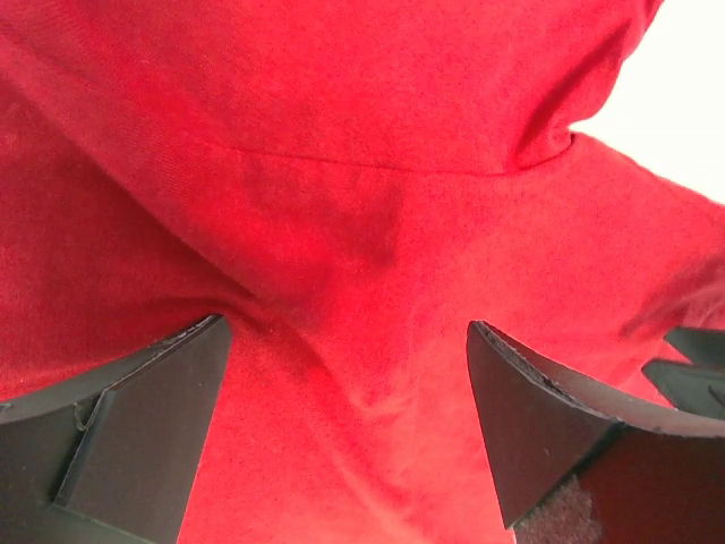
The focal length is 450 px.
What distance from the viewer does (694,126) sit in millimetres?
231

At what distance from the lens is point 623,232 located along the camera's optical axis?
231 millimetres

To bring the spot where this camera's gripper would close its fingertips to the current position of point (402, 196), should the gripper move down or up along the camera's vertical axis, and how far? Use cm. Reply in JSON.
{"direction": "up", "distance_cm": 4.5}

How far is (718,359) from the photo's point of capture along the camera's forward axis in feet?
1.042

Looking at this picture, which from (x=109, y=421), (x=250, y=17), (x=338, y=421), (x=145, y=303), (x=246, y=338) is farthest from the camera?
(x=338, y=421)

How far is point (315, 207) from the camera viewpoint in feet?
0.475

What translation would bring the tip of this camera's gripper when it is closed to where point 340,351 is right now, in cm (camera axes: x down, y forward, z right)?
(1.1, 1.6, -0.2)

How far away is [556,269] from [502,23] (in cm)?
11.6

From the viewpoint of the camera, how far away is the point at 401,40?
0.131 meters

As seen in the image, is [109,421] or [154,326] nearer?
[109,421]

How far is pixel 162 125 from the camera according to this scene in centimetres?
11.7

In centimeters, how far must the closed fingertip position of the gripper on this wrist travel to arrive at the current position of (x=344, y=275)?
1.9

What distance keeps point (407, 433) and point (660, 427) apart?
153 millimetres

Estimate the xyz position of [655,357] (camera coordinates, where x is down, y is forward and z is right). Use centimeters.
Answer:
(5.6, 30.8, 20.6)

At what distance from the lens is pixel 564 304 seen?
8.91 inches

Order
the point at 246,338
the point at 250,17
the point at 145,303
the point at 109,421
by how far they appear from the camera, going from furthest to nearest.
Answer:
the point at 246,338 → the point at 145,303 → the point at 250,17 → the point at 109,421

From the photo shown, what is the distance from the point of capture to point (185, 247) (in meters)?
0.132

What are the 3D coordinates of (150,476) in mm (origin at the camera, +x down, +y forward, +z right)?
(44, 97, -46)

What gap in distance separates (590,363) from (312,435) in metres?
0.178

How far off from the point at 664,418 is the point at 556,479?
0.022m

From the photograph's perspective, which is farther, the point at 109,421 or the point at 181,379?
the point at 181,379

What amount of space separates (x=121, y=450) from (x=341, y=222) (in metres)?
0.092

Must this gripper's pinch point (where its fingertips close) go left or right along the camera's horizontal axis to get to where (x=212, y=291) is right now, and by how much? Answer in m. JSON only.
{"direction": "left", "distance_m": 0.042}

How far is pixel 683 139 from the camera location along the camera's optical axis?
0.232 meters

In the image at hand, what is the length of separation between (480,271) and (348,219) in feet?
0.220

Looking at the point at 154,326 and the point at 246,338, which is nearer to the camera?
the point at 154,326

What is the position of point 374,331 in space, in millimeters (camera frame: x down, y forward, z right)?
(20, 166, 5)
